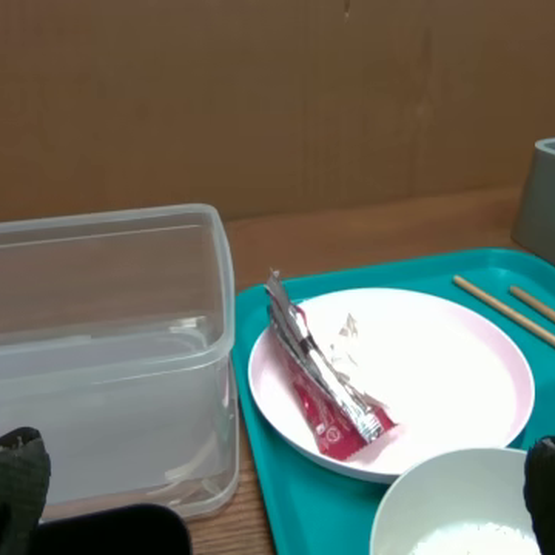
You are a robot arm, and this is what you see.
Check the distance from my fingertips to the crumpled red wrapper located at (319, 383). Give it in centimeters.
21.1
